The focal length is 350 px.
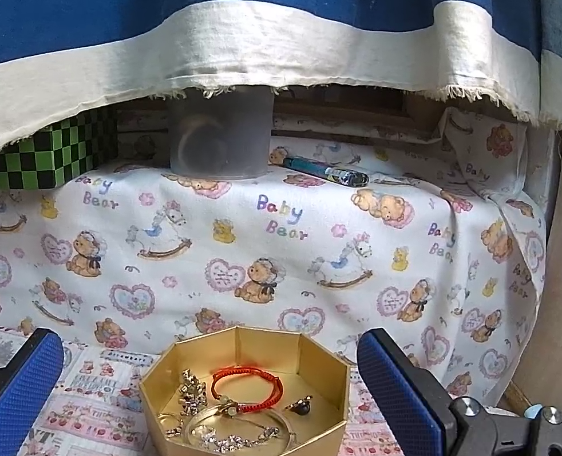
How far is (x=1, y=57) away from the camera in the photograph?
127 millimetres

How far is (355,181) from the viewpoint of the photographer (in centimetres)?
24.9

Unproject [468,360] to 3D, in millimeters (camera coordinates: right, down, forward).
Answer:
(193, 128, 297)

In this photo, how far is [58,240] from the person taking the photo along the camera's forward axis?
0.222 m

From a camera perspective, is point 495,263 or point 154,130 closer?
point 495,263

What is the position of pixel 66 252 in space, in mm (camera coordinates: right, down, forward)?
(-158, 19, 226)

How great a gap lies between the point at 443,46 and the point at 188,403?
265 mm

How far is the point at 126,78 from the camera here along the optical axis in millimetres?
194

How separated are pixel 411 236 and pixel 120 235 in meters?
0.210

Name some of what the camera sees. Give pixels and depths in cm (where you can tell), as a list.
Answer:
- cloudy plastic cup (220,144): 23.5 cm
- thin clear-looking bangle (197,420)
- sparkly silver chain (240,440)
- green checkered box (28,164): 18.4 cm
- pen (326,170): 26.3 cm
- red cord bracelet (247,386)

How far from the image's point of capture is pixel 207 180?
23.2cm

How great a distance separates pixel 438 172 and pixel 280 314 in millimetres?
216

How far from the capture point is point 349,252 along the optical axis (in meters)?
0.239

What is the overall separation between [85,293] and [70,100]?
0.483 ft

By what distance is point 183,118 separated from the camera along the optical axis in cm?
23.0

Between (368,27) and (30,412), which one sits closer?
(30,412)

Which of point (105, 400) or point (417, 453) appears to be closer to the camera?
point (417, 453)

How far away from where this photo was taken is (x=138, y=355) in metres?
0.250
